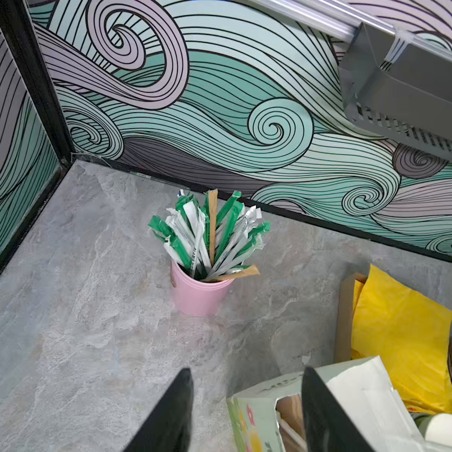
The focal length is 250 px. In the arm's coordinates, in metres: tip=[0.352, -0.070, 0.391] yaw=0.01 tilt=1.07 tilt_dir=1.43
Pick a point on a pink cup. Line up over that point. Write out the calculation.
Pink cup: pixel (198, 297)
Spot straight below the gripper: (184, 400)
Gap right in the picture ≈ -0.003 m
Gap up in the picture ≈ 0.124 m
Picture right, in the arm's axes = (cos(yaw), sin(yaw)) = (cos(0.01), sin(0.01)) = (1.000, 0.010)
Picture up, in the arm's axes = (-sin(yaw), cos(yaw)) = (-0.010, 1.000)
Move = gap right · picture right + gap up · picture up = -0.003 · (1.000, 0.010) + 0.124 · (-0.010, 1.000) = (-0.004, 0.124) m
Goal = tip + move = (0.352, -0.070) + (-0.004, 0.124) = (0.348, 0.054) m
Length of the move = √((-0.004)² + 0.124²) = 0.124 m
Lined up to begin with (within 0.02 m)? 0.124 ≥ 0.02, so no
